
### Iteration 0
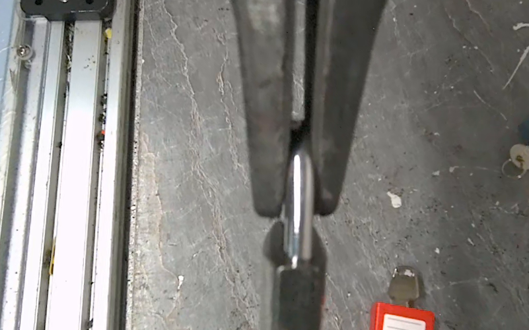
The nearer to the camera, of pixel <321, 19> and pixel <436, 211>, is pixel <321, 19>.
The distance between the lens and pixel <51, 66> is 366 mm.
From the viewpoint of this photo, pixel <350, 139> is 79 mm away.

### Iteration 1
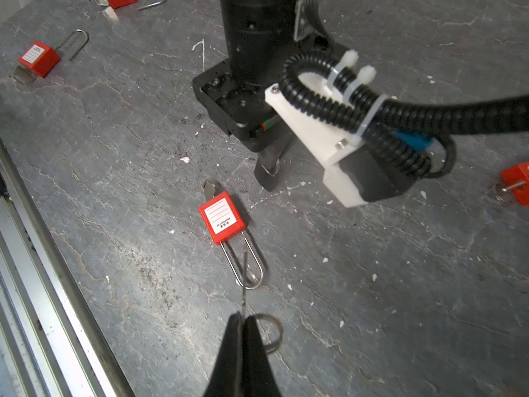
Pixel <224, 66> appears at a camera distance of 166 mm.
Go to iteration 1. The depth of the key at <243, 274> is 247 mm.
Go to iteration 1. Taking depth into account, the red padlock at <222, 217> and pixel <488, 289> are 273 mm apart.
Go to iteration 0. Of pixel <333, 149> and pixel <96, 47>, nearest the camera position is pixel <333, 149>.
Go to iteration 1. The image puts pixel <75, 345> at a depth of 231 mm.
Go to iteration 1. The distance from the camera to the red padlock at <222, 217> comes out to 246 mm.
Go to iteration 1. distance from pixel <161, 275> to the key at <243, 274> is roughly 96 mm
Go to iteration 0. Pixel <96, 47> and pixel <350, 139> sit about 338 mm from each other.
